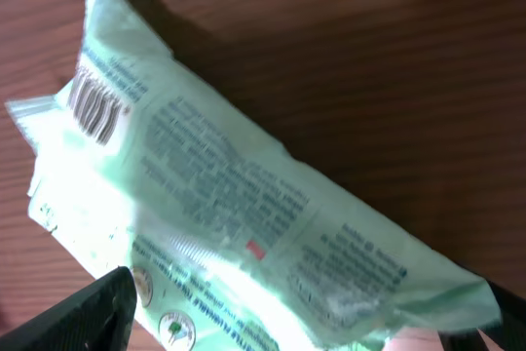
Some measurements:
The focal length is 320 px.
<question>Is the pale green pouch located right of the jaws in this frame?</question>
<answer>Nope.</answer>
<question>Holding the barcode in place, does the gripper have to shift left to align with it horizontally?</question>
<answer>Yep.</answer>
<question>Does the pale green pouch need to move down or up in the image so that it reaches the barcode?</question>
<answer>up</answer>
